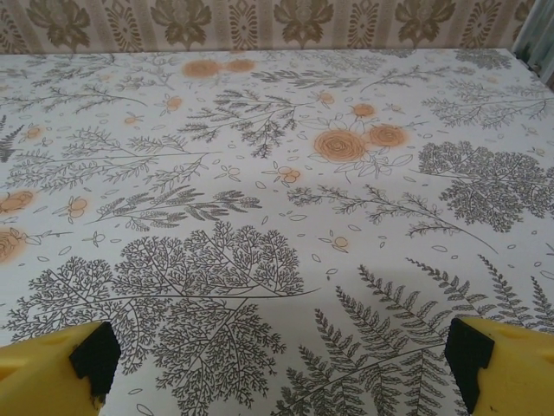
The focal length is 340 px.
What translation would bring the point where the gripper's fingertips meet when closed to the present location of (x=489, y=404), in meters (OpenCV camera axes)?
(0.048, 0.010, -0.016)

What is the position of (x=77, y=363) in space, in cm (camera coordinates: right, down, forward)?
(-4.7, 3.6, 7.7)

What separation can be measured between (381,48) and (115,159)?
33.0cm

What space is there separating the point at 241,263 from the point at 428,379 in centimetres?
11.0

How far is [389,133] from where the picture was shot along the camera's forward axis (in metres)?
0.28

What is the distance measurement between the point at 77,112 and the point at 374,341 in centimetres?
30.5

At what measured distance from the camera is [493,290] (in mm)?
184

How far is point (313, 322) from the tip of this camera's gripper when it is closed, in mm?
85

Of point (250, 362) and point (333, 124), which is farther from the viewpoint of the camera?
point (333, 124)

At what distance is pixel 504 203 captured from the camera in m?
0.23

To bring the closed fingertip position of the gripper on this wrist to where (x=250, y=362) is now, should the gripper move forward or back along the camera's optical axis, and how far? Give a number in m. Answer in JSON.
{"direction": "forward", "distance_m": 0.067}

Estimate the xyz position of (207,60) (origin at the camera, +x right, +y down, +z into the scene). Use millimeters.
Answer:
(-78, -160, 365)

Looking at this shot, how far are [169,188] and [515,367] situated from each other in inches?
8.48

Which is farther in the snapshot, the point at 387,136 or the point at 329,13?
the point at 329,13

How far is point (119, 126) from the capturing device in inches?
11.24

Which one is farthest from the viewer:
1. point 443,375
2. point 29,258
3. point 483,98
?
point 483,98

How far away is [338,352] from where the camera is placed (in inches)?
6.43

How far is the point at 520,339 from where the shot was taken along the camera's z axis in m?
0.07

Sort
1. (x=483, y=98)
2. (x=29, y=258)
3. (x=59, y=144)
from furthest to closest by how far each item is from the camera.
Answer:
1. (x=483, y=98)
2. (x=59, y=144)
3. (x=29, y=258)

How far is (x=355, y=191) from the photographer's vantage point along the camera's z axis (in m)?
0.23

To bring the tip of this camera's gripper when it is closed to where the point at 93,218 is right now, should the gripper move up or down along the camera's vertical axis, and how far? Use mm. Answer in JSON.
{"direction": "up", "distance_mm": 28}

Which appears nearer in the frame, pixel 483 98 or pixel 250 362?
pixel 250 362

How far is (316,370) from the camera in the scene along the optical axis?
158 mm

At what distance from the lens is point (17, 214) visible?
0.22 metres

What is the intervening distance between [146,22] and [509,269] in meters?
0.42

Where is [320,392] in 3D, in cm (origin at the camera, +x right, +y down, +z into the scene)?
(1.9, 8.3, 15.2)

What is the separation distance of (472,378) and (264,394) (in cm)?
9.6
